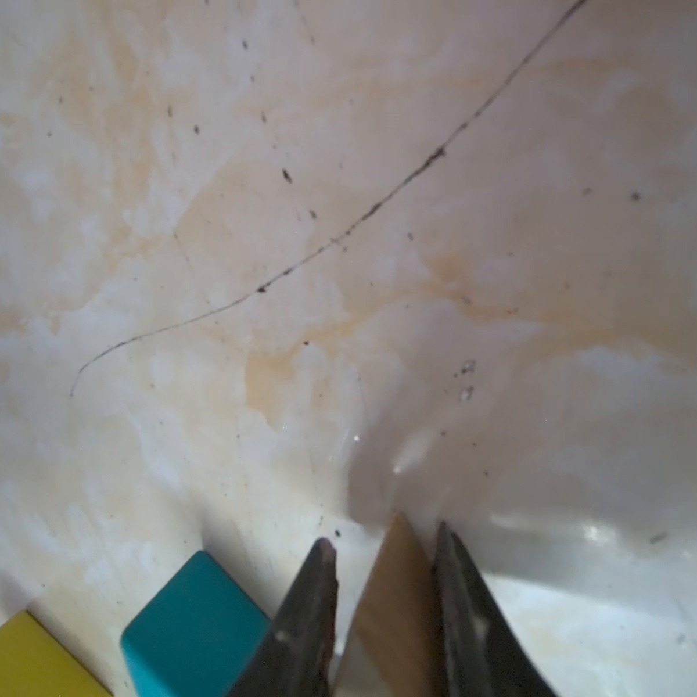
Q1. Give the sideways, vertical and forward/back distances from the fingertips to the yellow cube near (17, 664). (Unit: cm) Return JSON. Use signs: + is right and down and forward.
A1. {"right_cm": -16.2, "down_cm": 10.7, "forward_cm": 2.9}

